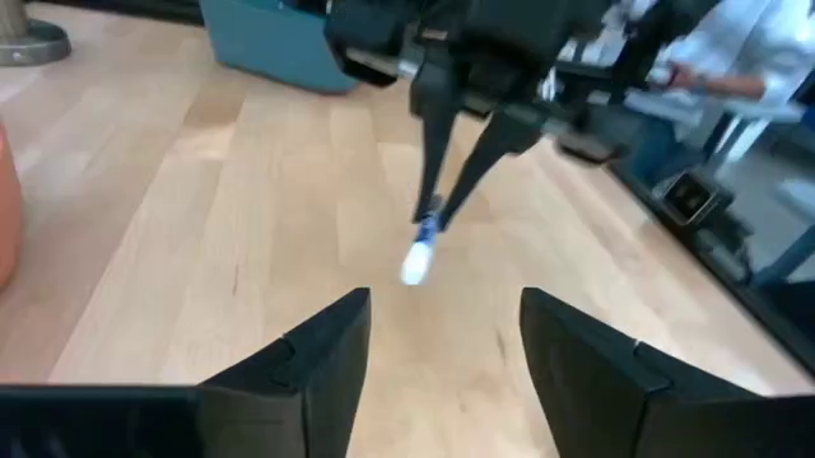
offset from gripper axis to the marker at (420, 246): left by 1 cm, down by 3 cm
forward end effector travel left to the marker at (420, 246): 11 cm
